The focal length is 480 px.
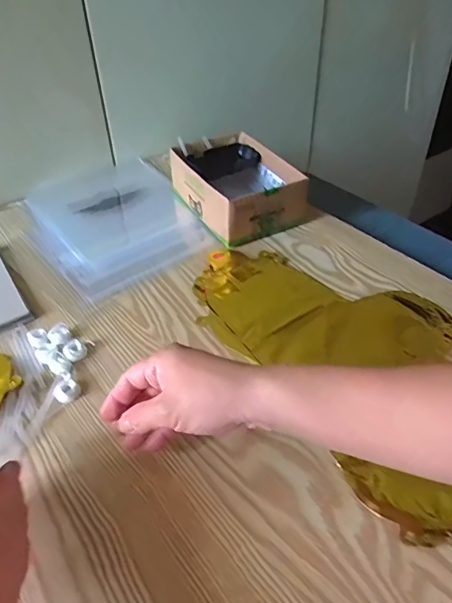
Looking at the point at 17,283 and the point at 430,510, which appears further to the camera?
the point at 17,283

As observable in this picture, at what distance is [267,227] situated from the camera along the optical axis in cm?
64.6

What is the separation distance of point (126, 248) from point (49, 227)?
0.131 meters

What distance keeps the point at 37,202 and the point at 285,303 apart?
0.463 metres

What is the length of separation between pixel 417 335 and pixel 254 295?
0.181m

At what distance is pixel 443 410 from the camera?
0.276 meters

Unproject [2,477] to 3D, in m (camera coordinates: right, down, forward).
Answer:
(-0.160, 0.126, 0.343)

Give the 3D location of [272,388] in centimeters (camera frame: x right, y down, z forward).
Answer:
(3.0, 5.6, 30.7)

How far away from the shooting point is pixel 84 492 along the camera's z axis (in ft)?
1.264

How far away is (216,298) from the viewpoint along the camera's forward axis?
1.823ft

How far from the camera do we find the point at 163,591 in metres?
0.328

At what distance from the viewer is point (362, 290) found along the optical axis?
1.858ft

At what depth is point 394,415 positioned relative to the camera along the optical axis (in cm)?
28.6

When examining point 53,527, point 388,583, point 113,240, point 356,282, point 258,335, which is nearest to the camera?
point 388,583

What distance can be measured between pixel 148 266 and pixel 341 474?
35.3 cm

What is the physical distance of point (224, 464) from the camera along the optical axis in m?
0.399

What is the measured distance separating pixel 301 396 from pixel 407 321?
0.888 ft

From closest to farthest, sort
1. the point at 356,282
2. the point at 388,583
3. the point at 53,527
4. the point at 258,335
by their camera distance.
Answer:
the point at 388,583
the point at 53,527
the point at 258,335
the point at 356,282

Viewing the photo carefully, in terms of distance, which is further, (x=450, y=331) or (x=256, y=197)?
(x=256, y=197)

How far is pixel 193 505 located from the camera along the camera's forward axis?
37.4 cm

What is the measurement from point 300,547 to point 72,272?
42.0 centimetres

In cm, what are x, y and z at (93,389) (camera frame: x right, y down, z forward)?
(-12.8, 8.5, 46.3)

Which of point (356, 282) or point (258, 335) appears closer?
point (258, 335)
